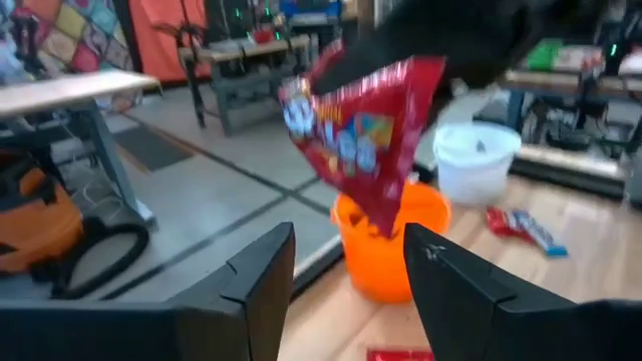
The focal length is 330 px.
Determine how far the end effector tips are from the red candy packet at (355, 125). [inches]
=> 1.6
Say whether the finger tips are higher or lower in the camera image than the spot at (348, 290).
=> higher
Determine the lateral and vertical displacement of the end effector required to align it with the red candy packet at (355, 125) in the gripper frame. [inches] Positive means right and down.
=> 0.1, -1.3
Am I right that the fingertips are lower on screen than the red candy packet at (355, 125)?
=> yes
